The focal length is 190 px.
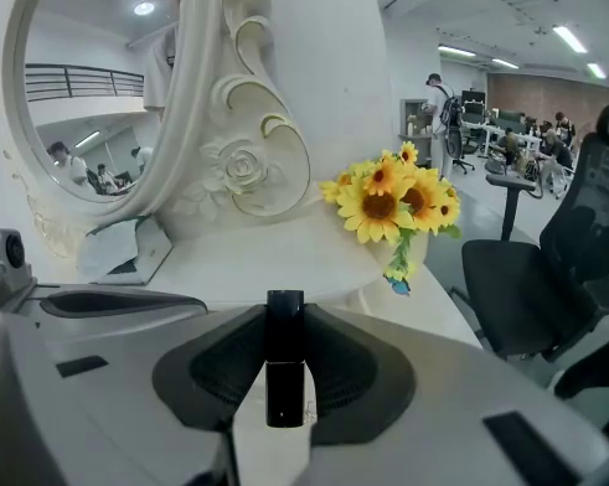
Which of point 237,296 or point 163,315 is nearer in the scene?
point 163,315

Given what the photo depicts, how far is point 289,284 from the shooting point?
7.48 inches

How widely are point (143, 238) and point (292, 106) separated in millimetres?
268

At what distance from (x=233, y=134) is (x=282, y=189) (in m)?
0.093

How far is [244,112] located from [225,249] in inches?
7.06

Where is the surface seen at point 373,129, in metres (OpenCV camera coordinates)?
(0.110, -0.169, 0.248)

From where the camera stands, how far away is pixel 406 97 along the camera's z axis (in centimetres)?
236.7

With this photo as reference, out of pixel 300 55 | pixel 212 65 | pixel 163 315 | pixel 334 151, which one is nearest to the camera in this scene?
pixel 163 315

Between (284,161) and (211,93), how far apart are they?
0.393 ft

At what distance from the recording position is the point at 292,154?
0.214 m

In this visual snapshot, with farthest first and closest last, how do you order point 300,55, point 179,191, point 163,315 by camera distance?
point 179,191 > point 300,55 > point 163,315

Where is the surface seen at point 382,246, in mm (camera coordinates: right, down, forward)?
(88, 5, 208)

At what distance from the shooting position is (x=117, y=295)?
0.086 metres

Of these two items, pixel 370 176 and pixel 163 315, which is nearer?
pixel 163 315

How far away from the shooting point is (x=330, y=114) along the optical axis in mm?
225

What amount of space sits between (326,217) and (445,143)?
3352 mm

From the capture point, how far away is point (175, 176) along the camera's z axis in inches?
7.87

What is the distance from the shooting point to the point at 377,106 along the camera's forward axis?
230mm

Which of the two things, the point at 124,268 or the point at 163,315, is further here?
the point at 124,268

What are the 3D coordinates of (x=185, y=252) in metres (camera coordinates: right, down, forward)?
(-0.174, 0.018, 0.247)

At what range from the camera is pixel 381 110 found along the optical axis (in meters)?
0.235

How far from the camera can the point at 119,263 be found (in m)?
0.170
